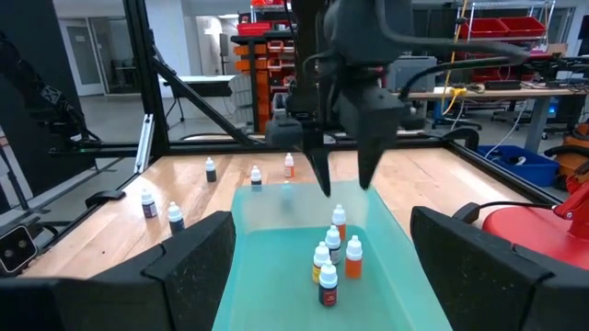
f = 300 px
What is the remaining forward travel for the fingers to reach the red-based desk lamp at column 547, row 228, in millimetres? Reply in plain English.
Ignoring sideways offset, the red-based desk lamp at column 547, row 228 is ahead of the fingertips along the gripper's pointing direction by 209 mm.
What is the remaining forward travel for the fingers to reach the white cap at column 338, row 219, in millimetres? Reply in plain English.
Ignoring sideways offset, the white cap at column 338, row 219 is ahead of the fingertips along the gripper's pointing direction by 241 mm.
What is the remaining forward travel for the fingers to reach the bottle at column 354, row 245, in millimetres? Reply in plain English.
Ignoring sideways offset, the bottle at column 354, row 245 is ahead of the fingertips along the gripper's pointing direction by 175 mm.
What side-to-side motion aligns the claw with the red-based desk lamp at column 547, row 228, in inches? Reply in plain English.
To be in line with the red-based desk lamp at column 547, row 228, the fingertips should slide 11.4 in to the right.
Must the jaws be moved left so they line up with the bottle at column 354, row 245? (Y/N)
N.
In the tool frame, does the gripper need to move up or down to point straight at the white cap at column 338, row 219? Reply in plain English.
In the gripper's frame, pointing straight at the white cap at column 338, row 219 requires the gripper to move down.
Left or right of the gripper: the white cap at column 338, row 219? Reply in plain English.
The side of the gripper that the white cap at column 338, row 219 is on is the right.
